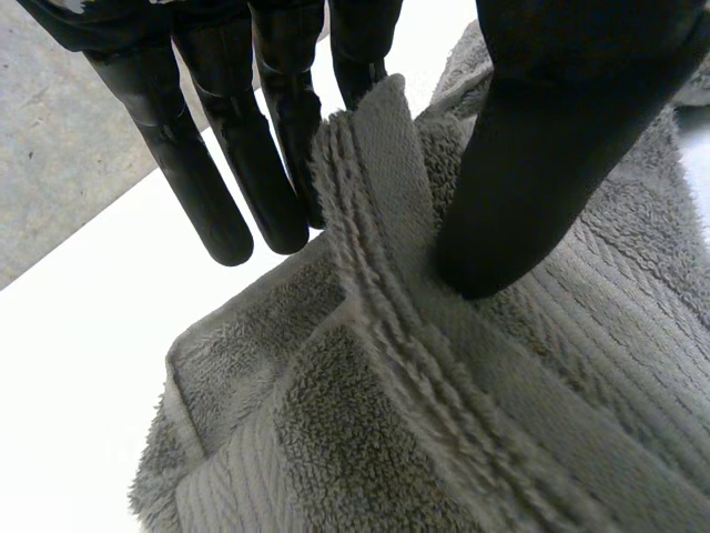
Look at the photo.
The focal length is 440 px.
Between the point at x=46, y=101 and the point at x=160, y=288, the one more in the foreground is the point at x=160, y=288.
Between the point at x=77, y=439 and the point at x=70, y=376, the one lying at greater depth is the point at x=70, y=376.
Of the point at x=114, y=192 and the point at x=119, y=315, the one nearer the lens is the point at x=119, y=315.
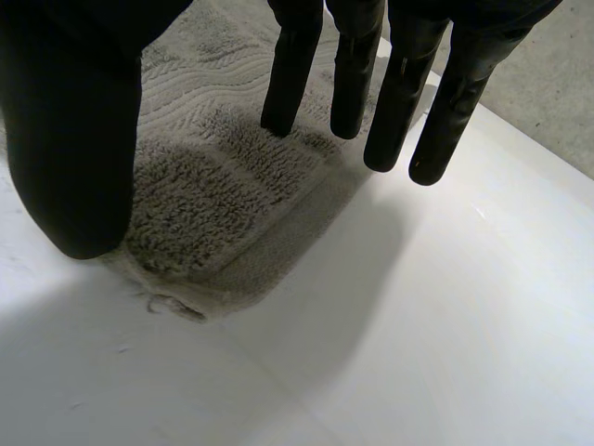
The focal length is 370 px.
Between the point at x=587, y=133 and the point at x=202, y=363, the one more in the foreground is the point at x=202, y=363.
